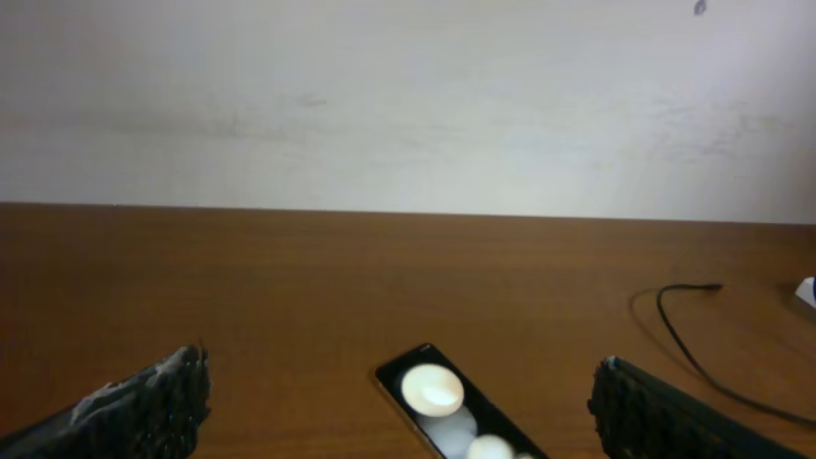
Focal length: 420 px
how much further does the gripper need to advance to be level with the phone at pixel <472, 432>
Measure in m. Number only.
0.165

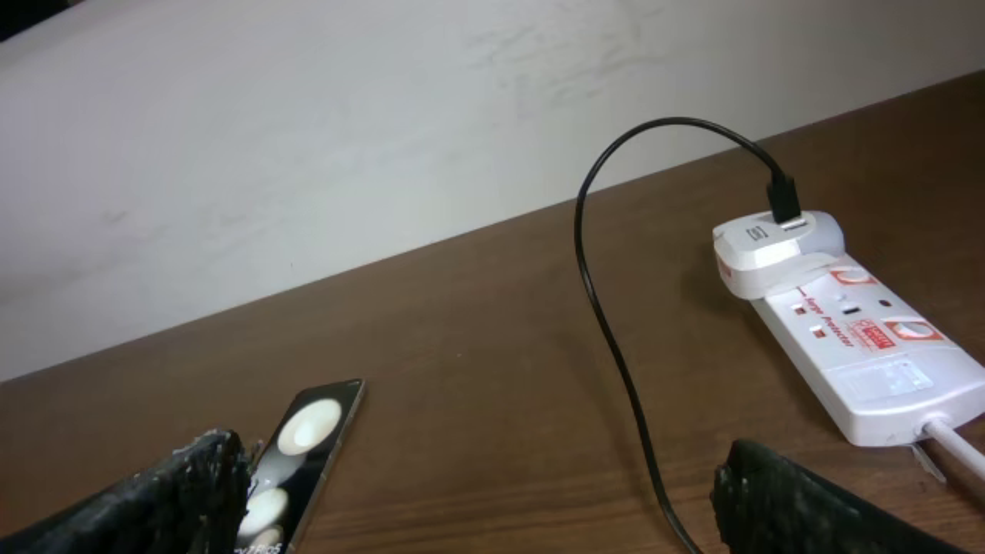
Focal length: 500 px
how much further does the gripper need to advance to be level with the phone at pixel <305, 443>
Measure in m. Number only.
0.229

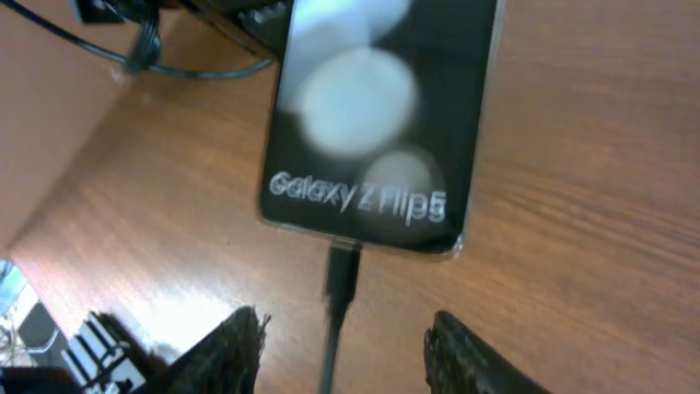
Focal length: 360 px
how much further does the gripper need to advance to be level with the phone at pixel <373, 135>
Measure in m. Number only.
0.031

